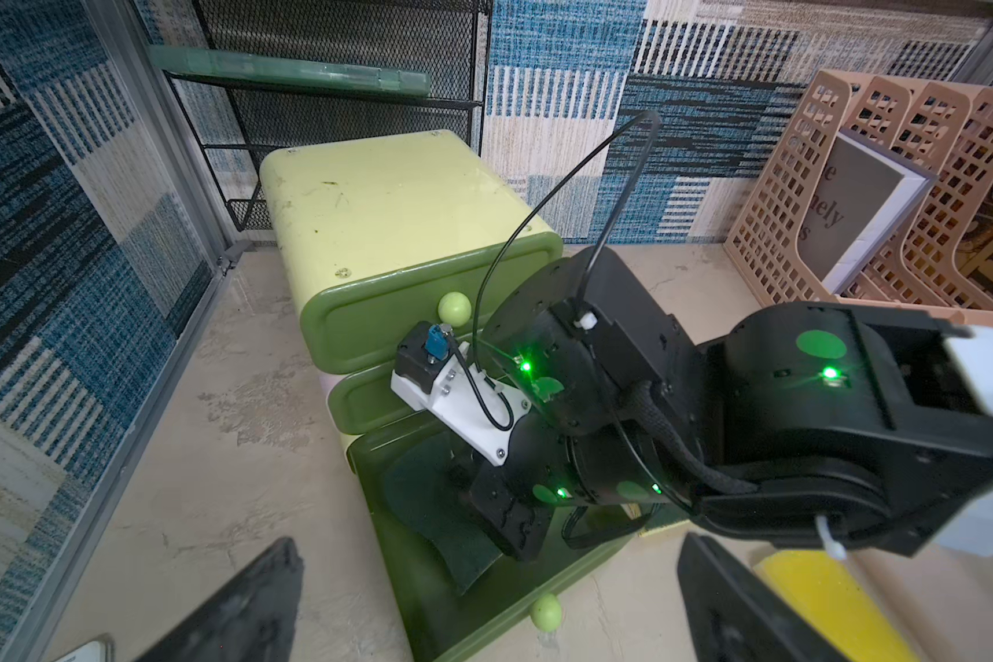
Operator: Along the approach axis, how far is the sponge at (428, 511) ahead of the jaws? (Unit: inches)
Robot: 7.1 in.
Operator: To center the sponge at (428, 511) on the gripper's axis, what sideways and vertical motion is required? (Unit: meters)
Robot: Go 0.061 m to the left and 0.197 m down.
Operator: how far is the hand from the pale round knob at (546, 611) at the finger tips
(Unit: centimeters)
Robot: roughly 25.7 cm
